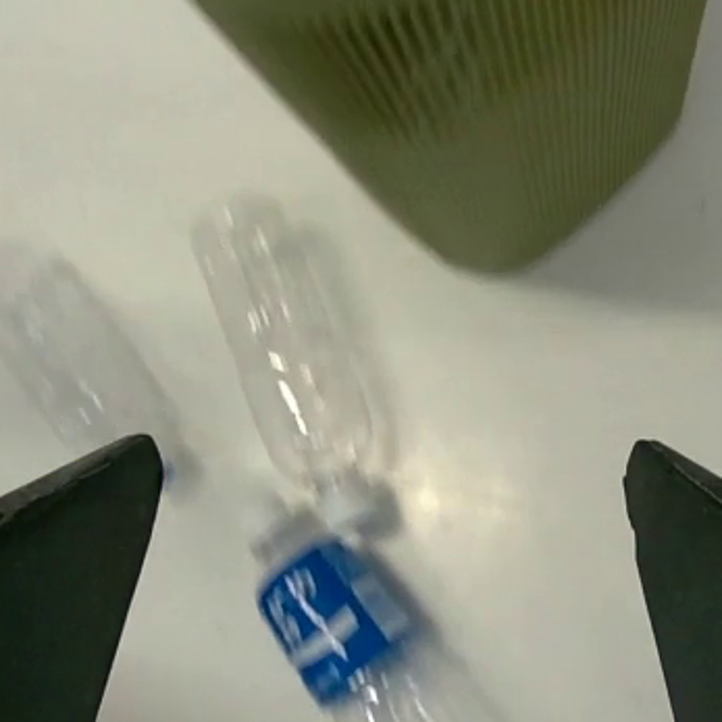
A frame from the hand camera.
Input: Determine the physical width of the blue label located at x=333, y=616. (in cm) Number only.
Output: 6.3
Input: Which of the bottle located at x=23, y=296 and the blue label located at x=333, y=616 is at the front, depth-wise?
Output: blue label
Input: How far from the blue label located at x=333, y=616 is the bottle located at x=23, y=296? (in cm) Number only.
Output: 34.5
